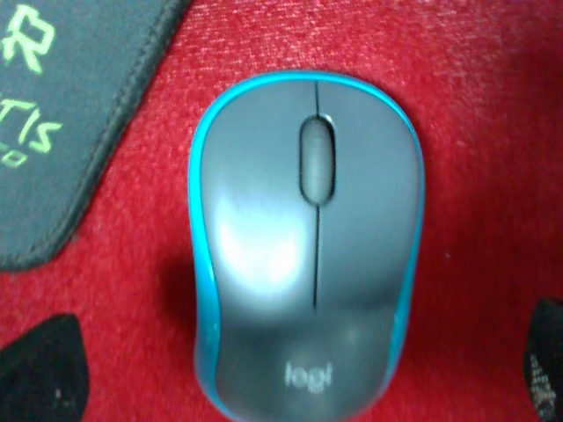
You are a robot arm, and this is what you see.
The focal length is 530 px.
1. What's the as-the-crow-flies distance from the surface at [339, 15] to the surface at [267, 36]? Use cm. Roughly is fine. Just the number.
2
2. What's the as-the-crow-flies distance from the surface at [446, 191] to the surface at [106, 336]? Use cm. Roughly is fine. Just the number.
9
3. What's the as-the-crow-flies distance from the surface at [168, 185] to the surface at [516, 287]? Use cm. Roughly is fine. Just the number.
10
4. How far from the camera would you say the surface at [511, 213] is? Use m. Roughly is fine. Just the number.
0.15
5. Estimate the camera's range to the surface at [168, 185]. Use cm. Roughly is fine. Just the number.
14
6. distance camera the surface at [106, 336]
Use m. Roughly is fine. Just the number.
0.11
